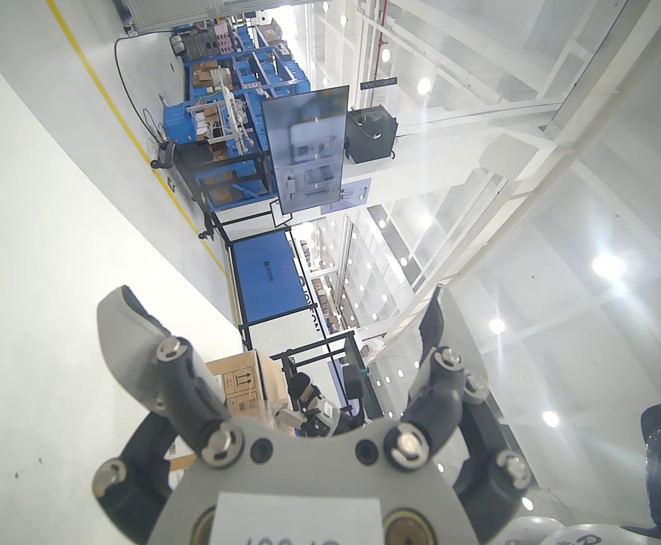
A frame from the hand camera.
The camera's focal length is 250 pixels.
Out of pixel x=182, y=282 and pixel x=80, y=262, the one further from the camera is pixel x=182, y=282.
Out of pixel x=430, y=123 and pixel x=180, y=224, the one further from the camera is pixel x=430, y=123.
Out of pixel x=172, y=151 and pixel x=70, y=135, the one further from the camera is pixel x=172, y=151.
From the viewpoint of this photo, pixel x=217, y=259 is 3.26 m away.
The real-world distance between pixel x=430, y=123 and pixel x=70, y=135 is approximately 4.44 m.
